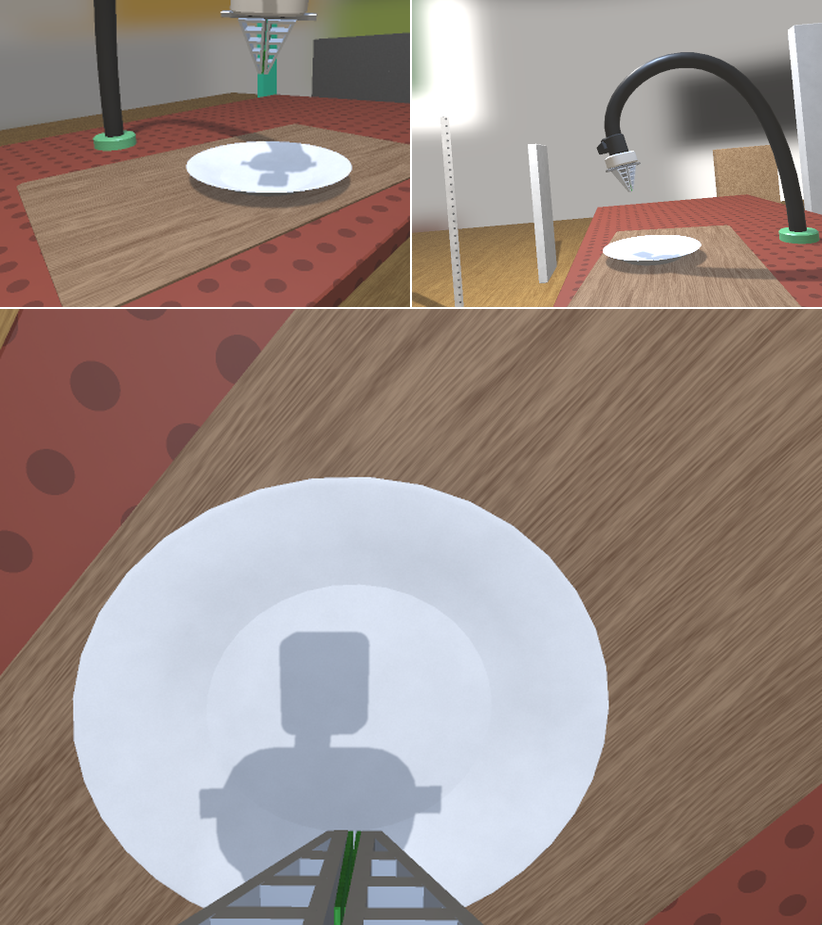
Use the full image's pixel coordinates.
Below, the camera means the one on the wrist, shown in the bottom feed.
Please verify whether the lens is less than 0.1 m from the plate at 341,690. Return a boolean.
False
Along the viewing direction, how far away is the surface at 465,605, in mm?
About 276 mm.
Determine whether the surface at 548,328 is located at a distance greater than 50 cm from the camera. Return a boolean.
False
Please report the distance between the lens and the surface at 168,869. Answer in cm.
About 29.2 cm.
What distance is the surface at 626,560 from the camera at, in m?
About 0.284 m.
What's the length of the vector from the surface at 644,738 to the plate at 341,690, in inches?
About 6.3 in.
